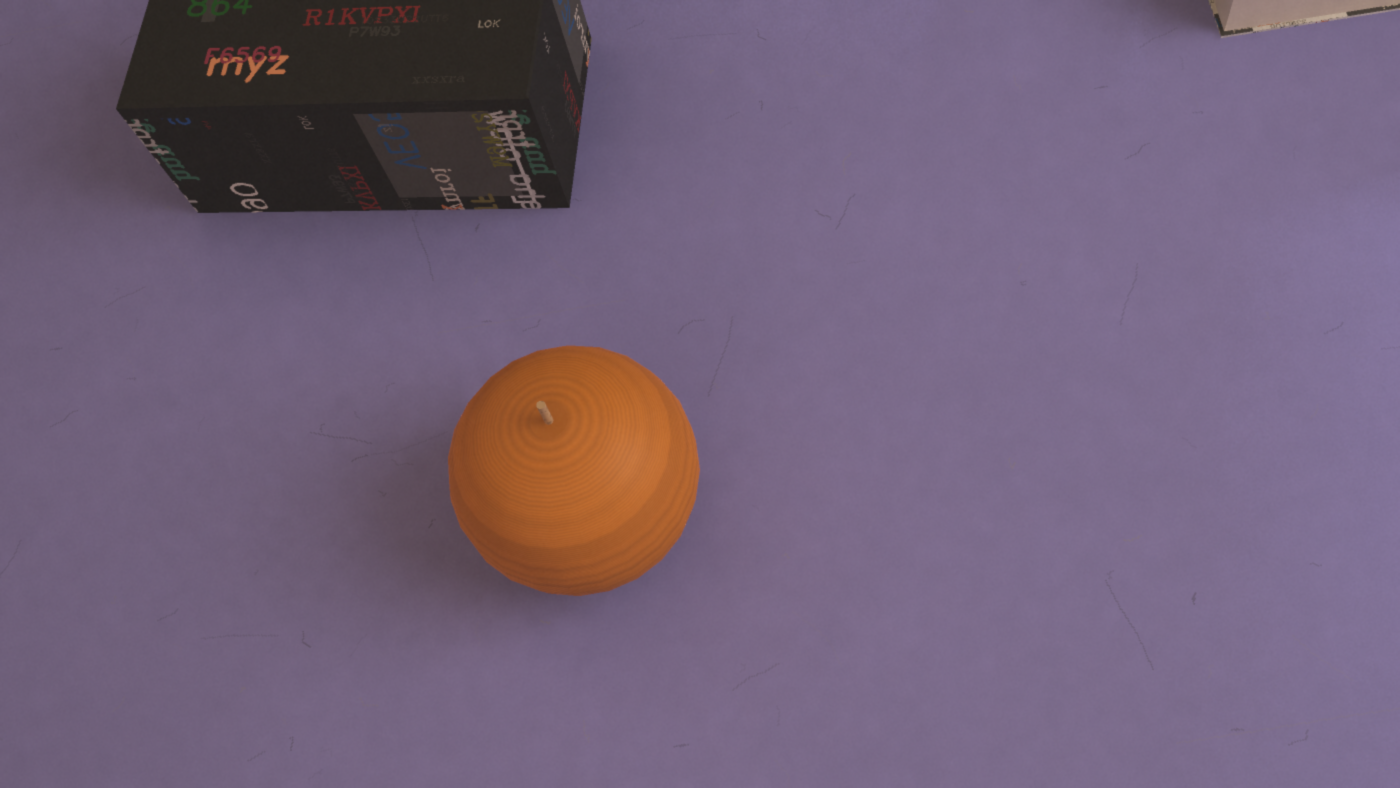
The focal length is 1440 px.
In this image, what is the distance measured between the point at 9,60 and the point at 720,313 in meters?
0.323

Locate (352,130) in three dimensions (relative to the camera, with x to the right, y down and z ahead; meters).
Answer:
(-0.117, -0.089, 0.486)

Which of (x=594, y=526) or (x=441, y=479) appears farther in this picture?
(x=441, y=479)

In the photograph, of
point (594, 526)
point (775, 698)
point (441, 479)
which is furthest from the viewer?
point (441, 479)

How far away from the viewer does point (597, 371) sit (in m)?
0.415

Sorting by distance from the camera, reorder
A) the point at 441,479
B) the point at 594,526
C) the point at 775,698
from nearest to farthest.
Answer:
the point at 594,526, the point at 775,698, the point at 441,479

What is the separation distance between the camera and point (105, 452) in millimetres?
500

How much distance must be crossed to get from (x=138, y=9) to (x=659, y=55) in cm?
22.2

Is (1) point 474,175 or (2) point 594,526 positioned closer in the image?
(2) point 594,526

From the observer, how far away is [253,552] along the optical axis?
47.5 cm

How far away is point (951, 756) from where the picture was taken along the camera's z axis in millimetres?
417

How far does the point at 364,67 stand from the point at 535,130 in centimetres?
6.0

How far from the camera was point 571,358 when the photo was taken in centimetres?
41.9

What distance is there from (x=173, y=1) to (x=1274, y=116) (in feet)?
1.259

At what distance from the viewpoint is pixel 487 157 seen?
1.623ft

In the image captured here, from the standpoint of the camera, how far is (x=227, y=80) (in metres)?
0.482

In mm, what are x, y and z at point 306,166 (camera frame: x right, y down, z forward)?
(-138, -80, 507)

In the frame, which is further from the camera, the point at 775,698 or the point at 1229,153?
the point at 1229,153

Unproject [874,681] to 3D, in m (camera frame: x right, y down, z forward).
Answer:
(0.052, 0.086, 0.430)

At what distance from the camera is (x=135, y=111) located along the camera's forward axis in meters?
0.485

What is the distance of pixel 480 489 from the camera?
0.408m

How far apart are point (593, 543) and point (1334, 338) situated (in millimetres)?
246

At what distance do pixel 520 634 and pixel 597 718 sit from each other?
0.037 metres
